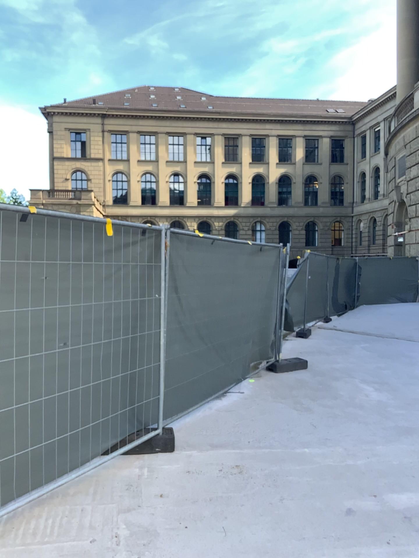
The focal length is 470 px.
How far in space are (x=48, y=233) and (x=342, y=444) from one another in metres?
3.17

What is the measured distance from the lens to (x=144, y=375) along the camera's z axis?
14.5 feet

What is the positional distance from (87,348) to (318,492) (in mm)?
2073

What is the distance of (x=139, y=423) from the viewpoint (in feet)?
14.2

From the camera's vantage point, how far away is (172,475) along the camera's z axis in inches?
142

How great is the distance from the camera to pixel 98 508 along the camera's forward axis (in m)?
3.09

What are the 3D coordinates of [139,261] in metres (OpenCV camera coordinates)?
(-0.61, -0.10, 4.13)

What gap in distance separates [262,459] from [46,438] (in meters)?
1.76

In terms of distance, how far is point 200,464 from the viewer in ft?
12.5

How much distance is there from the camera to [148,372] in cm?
446

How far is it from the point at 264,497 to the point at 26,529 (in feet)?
5.15

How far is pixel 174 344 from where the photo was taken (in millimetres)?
4762

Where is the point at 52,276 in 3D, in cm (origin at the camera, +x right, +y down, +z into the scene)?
(-111, 3, 331)

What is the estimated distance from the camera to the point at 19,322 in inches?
124

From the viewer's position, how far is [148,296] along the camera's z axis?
4.39 metres

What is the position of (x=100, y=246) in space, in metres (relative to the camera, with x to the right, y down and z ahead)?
(-0.84, -0.21, 3.62)

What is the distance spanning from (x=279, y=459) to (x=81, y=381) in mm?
1783
